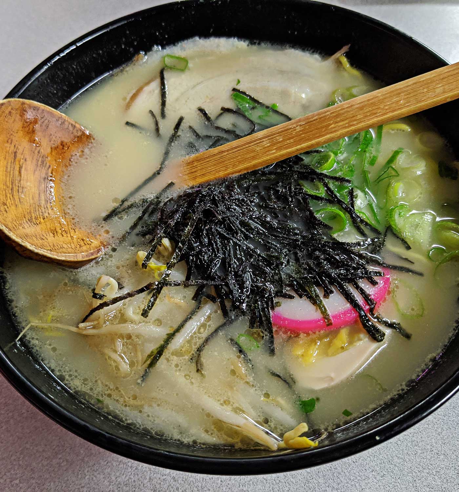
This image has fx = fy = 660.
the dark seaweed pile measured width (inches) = 4.1
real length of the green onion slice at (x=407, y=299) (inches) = 0.7
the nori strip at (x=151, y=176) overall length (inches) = 2.2
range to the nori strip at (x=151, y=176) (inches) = 11.1
